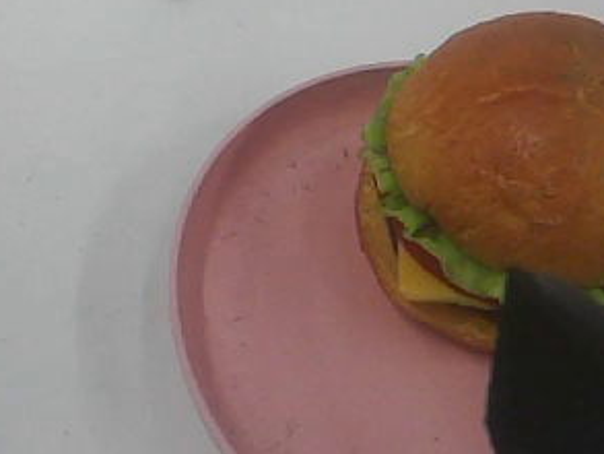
The z-distance from the camera to the burger @ (541,172) is 33 centimeters.
The z-distance from the camera to point (168,265) is 41 centimeters.
The z-distance from the camera to the pink plate @ (285,351) is 39 centimeters.
The z-distance from the camera to point (271,217) is 41 centimeters.
The z-distance from the camera to point (168,199) is 43 centimeters.
The z-distance from the camera to point (205,135) is 45 centimeters.
As for point (56,382) and point (405,3), the farther away is point (405,3).
